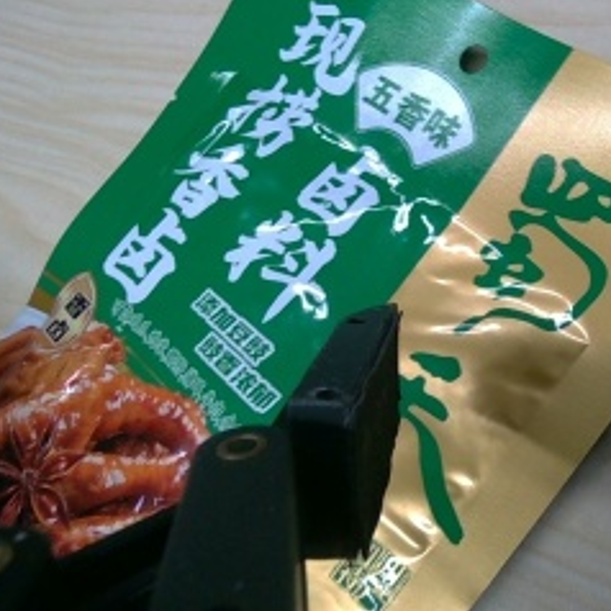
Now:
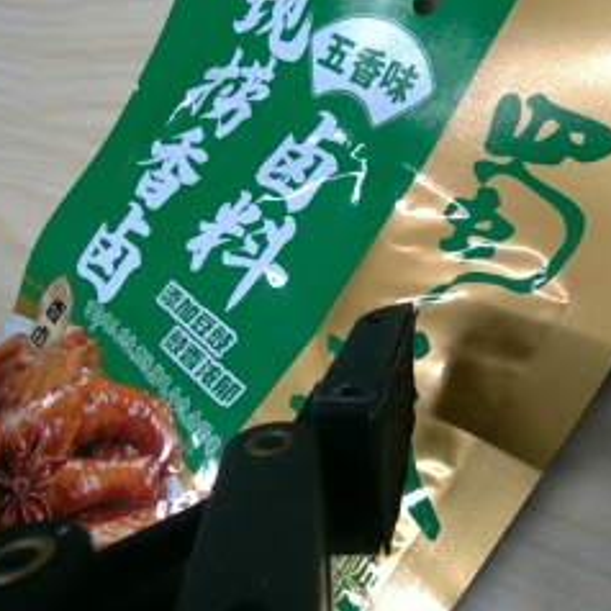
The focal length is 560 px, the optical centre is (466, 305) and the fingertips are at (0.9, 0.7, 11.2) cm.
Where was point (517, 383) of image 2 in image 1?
[539, 409]
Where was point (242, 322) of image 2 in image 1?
[279, 334]
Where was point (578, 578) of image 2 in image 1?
[587, 584]
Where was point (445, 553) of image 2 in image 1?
[467, 557]
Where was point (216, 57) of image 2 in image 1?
[260, 81]
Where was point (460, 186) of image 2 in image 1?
[496, 230]
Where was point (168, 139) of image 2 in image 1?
[207, 153]
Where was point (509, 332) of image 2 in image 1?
[535, 364]
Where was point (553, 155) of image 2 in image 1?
[582, 213]
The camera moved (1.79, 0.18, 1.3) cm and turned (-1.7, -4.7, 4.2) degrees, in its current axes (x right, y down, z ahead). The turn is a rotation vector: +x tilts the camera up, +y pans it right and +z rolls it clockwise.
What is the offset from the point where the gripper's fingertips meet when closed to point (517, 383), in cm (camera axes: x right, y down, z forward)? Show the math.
Same point in image 1: (539, 409)
Lens distortion: small
Corrected for the turn = (539, 409) rotated by (1.7, 4.7, -4.2) degrees = (593, 386)
Disparity in x = 593 - 517 = 76 px
Pixels from centre = 593 - 466 = 127 px
Depth = (focal length · move right - pixels from centre · move ahead) / disparity = (560 · 1.79 - 127 · 1.3) / 76 = (1002.4 - 165.1) / 76 = 837.3 / 76 = 11.0 cm
Right of the camera = (x - centre x) · depth / focal length = (517 - 466) · 11.0 / 560 = 1.0 cm
Down from the camera = (y - centre y) · depth / focal length = (383 - 305) · 11.0 / 560 = 1.5 cm
Offset = (right, down, depth) - fingertips = (1.0, 1.5, 11.0) - (0.9, 0.7, 11.2) = (0.1, 0.8, -0.2) cm
Between the fingers? yes
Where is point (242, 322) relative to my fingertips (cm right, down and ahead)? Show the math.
Same point in image 1: (279, 334)
Lens distortion: small
Corrected for the turn = (279, 334) rotated by (1.7, 4.7, -4.2) degrees = (331, 329)
Disparity in x = 331 - 242 = 89 px
Pixels from centre = 331 - 466 = -135 px
Depth = (focal length · move right - pixels from centre · move ahead) / disparity = (560 · 1.79 - (-135) · 1.3) / 89 = (1002.4 - (-175.5)) / 89 = 1177.9 / 89 = 13.2 cm
Right of the camera = (x - centre x) · depth / focal length = (242 - 466) · 13.2 / 560 = -5.3 cm
Down from the camera = (y - centre y) · depth / focal length = (322 - 305) · 13.2 / 560 = 0.4 cm
Offset = (right, down, depth) - fingertips = (-5.3, 0.4, 13.2) - (0.9, 0.7, 11.2) = (-6.2, -0.3, 2.0) cm
Between the fingers? no
